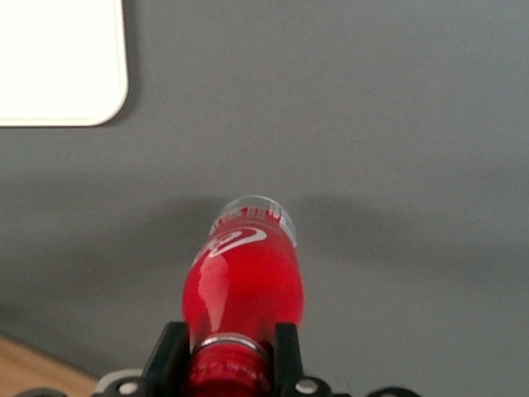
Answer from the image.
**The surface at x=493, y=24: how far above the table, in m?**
0.000 metres

